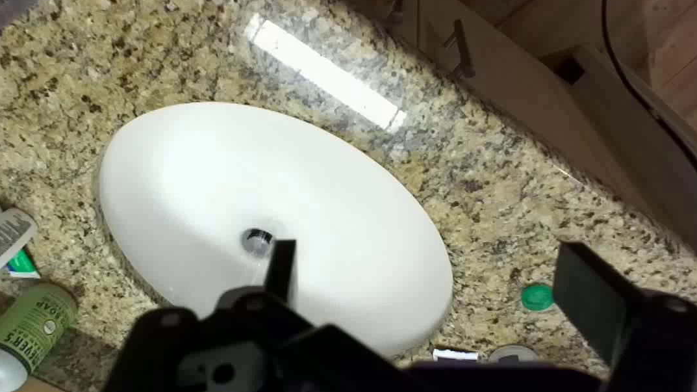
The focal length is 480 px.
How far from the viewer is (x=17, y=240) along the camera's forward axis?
57.7cm

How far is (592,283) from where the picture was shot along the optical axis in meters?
0.139

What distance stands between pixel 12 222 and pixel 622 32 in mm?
1350

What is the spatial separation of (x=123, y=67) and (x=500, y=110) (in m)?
0.352

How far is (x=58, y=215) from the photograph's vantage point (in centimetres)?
58.5

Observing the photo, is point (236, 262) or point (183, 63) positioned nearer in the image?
point (183, 63)

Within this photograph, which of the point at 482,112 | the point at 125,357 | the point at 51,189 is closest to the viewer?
the point at 125,357

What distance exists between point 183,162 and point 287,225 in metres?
0.132

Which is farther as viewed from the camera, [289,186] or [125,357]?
[289,186]

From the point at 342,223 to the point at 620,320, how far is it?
0.407 meters

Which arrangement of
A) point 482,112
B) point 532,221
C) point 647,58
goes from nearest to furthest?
point 482,112
point 532,221
point 647,58

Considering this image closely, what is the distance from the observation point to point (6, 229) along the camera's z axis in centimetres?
57.0

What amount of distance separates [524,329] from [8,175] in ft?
2.082

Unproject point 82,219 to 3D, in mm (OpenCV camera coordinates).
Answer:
(-328, 29, 582)

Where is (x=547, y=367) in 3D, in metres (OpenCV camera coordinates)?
(0.040, 0.034, 0.095)

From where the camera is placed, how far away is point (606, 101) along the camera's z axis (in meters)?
1.053

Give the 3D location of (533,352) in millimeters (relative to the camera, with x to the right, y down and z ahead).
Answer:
(224, 189, 580)

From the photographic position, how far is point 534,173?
44.6 centimetres

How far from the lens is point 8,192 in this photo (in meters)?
0.576

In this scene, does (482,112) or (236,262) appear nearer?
(482,112)

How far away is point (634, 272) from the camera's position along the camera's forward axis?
0.493 m

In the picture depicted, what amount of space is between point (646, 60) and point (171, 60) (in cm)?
125.3

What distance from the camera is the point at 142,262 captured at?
62.7cm
